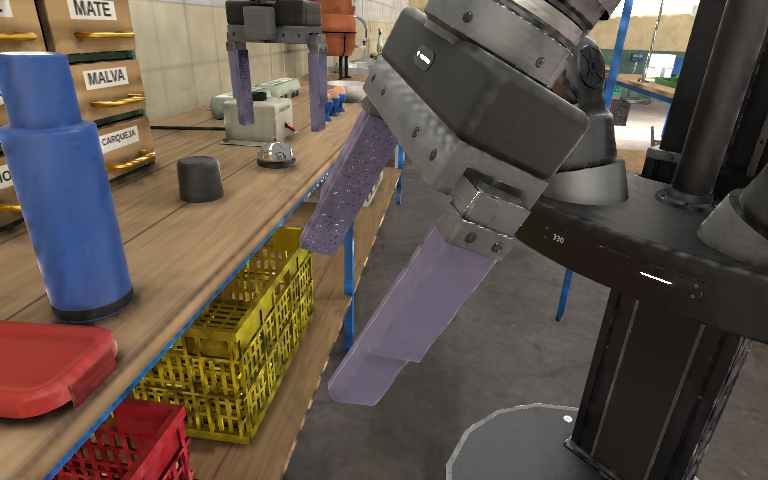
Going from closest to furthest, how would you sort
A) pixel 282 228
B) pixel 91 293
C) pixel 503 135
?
pixel 503 135, pixel 91 293, pixel 282 228

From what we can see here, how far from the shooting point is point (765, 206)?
0.512 metres

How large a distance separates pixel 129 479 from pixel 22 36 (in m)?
0.610

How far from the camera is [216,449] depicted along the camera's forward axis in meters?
1.061

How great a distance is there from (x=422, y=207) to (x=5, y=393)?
2999 millimetres

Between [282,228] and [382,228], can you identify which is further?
[382,228]

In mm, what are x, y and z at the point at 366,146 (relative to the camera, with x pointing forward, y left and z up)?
(272, 10, 55)

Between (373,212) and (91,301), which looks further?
(373,212)

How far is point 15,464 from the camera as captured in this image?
1.065ft

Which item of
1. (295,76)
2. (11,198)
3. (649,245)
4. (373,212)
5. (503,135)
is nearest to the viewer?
(503,135)

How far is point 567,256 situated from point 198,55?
63.55 inches

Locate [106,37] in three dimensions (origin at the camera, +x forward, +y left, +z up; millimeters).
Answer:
(764, 454, 331)

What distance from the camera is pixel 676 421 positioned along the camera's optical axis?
886 millimetres

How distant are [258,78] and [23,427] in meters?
2.197

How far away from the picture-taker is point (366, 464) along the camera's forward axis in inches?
52.80

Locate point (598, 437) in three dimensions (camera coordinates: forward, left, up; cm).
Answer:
(103.6, -47.6, -43.8)

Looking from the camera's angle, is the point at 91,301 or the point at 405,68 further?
the point at 91,301

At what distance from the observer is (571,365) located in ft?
5.801

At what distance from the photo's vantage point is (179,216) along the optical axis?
0.744 meters

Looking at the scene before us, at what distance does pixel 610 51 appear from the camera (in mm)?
8725

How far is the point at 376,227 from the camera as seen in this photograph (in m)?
2.262

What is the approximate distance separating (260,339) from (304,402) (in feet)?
0.727

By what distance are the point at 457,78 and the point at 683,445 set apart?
1.004m
